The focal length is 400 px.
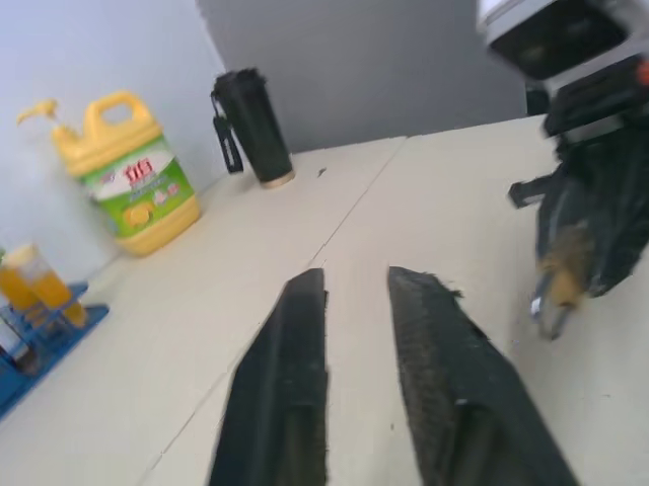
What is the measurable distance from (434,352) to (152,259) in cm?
64.2

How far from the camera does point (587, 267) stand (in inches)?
5.49

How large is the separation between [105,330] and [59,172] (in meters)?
0.29

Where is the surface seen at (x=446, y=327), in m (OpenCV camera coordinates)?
(0.022, 0.014, 0.071)

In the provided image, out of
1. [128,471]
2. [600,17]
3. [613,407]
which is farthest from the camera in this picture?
[128,471]

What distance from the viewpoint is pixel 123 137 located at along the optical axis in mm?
604

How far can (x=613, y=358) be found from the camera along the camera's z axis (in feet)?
0.76

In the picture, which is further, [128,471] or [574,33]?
[128,471]

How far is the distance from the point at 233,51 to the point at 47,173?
45.3cm

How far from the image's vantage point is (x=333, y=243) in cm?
46.5

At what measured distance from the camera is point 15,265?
472 mm

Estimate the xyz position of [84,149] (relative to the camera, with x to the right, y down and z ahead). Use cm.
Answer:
(-34.6, -14.5, 57.5)

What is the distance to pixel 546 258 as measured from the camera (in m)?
0.15

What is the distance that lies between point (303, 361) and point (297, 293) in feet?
0.06

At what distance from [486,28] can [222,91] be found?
0.54 metres

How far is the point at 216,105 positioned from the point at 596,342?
61.5 cm

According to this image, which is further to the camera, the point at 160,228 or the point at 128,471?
the point at 160,228

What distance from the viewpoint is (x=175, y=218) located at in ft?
2.21

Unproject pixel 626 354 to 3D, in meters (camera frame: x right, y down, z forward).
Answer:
(0.173, 0.061, 0.229)

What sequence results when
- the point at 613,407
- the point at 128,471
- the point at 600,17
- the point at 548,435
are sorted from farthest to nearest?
the point at 128,471 > the point at 613,407 > the point at 600,17 > the point at 548,435

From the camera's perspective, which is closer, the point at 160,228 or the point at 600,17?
the point at 600,17

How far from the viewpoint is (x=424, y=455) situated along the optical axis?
71 mm

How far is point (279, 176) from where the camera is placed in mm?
708
